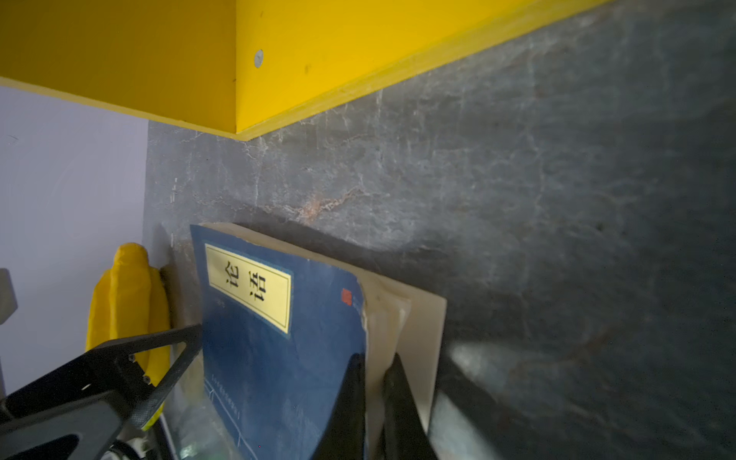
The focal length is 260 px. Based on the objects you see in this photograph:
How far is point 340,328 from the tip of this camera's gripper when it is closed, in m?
0.019

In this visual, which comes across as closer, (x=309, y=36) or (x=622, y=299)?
(x=622, y=299)

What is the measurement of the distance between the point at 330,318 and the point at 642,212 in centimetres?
10.4

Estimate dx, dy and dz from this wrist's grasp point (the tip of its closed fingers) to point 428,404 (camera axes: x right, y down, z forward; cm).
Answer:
(2.2, 1.4, 0.2)

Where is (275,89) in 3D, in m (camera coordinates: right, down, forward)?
(-0.054, -0.069, 0.144)

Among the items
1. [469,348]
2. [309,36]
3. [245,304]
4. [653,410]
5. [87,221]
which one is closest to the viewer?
[653,410]

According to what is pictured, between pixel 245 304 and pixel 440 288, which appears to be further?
pixel 245 304

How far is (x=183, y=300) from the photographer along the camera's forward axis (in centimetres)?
29.0

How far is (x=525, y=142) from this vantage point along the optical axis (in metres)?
0.079

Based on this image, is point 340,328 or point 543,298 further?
point 340,328

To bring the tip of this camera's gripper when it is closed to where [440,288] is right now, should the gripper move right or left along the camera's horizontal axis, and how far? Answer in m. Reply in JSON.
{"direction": "right", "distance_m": 0.027}

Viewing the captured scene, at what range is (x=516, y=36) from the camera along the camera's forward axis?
7.9cm

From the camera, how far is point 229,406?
17.6 cm

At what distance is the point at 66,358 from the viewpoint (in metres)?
0.445

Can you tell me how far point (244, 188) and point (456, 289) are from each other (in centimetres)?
16.8

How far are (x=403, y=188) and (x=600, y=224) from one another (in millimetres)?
62

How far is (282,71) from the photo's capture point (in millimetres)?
140

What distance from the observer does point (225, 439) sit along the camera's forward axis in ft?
0.723

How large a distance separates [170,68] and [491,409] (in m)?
0.217

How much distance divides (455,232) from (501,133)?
0.034m

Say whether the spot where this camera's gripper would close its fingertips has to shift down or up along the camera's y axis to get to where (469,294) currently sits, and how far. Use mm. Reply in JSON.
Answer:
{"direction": "up", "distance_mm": 27}

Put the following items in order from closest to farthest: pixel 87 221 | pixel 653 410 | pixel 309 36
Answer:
pixel 653 410 < pixel 309 36 < pixel 87 221

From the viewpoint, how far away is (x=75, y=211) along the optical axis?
390mm

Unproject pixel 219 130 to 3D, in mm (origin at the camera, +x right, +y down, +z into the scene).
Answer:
(-99, -56, 168)

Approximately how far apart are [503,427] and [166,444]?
0.458 metres

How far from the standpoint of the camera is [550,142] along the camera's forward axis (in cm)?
7.5

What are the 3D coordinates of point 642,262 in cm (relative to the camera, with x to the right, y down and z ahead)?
(6.6, 0.9, 6.3)
